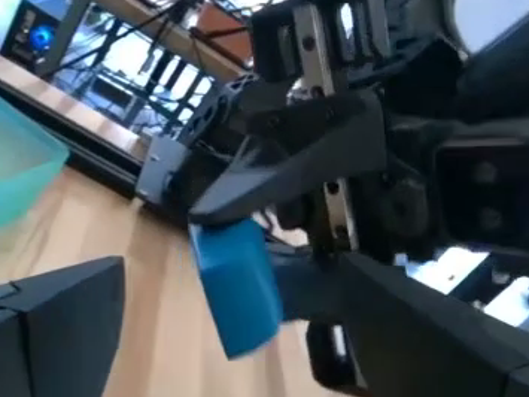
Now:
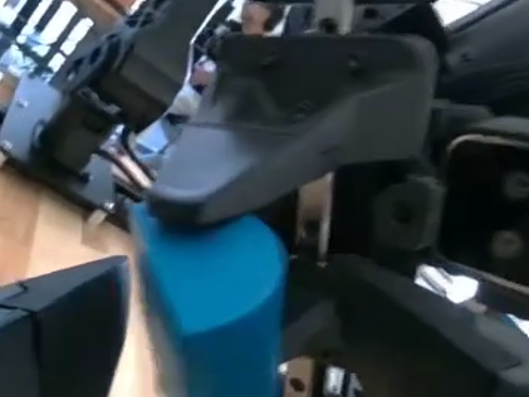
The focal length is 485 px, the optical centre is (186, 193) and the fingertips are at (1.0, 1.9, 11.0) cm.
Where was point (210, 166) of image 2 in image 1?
[227, 193]
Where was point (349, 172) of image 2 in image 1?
[358, 184]
